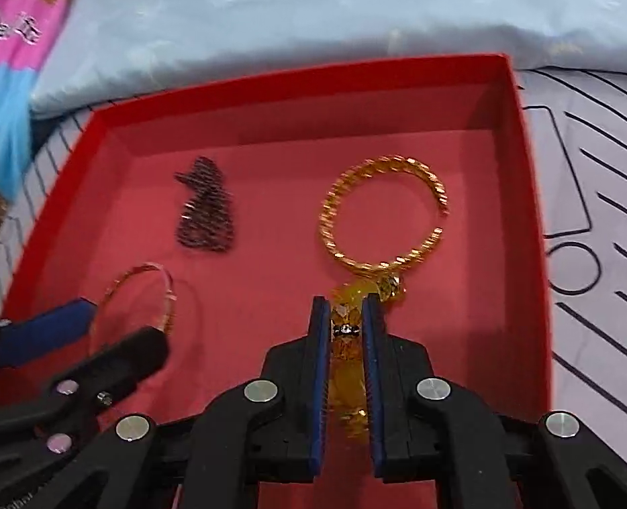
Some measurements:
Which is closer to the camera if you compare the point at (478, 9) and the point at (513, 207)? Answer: Pretty sure it's the point at (513, 207).
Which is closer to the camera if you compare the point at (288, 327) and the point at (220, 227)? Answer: Pretty sure it's the point at (288, 327).
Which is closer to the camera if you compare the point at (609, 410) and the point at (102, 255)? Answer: Pretty sure it's the point at (609, 410).
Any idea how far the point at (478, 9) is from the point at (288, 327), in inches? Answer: About 7.5 inches.
